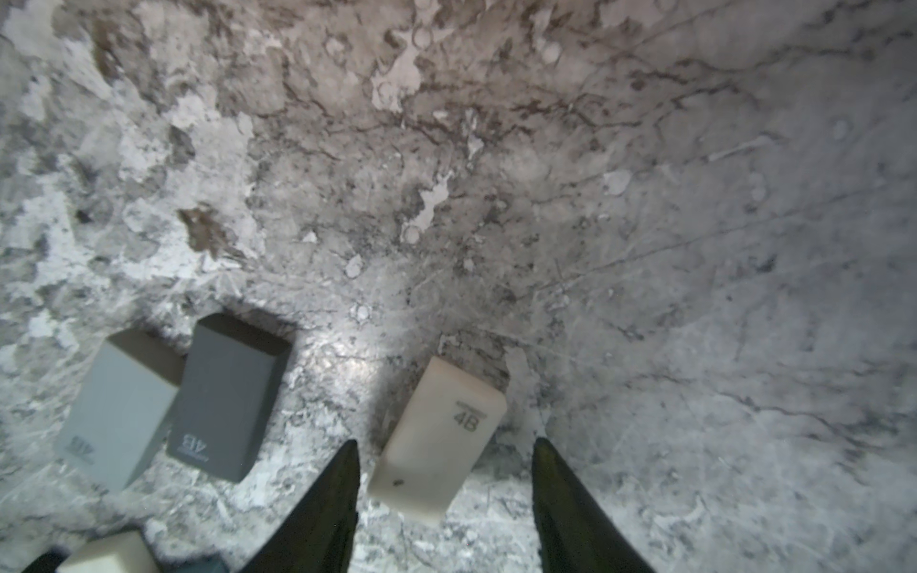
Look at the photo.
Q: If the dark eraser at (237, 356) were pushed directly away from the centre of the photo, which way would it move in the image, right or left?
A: left
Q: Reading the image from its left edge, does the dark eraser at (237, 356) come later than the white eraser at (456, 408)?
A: no
